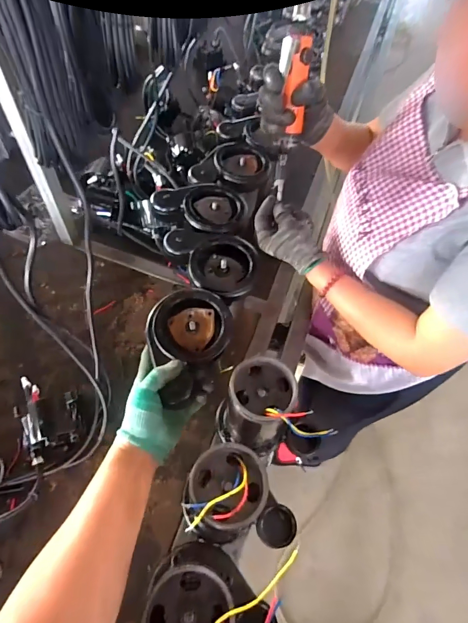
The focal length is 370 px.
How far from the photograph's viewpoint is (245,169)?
2.428ft

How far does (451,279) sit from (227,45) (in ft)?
3.755

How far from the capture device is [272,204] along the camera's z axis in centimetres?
59.3

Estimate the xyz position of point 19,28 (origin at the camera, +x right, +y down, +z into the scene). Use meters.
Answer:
(-0.192, -0.254, 0.332)

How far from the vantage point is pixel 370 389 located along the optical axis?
71.7cm

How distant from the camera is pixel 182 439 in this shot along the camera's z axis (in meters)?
0.619

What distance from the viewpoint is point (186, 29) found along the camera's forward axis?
61.2 centimetres

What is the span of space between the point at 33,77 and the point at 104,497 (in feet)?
1.401

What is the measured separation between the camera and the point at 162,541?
0.546 metres

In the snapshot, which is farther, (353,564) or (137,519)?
(353,564)

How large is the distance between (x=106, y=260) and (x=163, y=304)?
33.9 cm

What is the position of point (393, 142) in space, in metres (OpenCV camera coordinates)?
(0.232, -0.247, 0.540)

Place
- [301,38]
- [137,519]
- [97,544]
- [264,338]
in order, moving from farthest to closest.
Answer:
[264,338] → [301,38] → [137,519] → [97,544]

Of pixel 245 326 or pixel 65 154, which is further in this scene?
pixel 245 326

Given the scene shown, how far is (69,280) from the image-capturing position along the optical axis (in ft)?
2.548

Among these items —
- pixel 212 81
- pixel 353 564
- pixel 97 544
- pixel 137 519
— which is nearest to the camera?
pixel 97 544

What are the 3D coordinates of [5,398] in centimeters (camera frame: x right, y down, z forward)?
(-38.2, 14.5, 61.9)

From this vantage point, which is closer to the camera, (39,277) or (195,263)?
(195,263)

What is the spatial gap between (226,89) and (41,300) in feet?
2.509

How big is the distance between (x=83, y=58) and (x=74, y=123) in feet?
0.271

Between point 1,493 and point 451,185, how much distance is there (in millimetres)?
748

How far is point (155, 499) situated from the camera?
57.1 cm

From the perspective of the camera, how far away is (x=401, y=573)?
1.184m
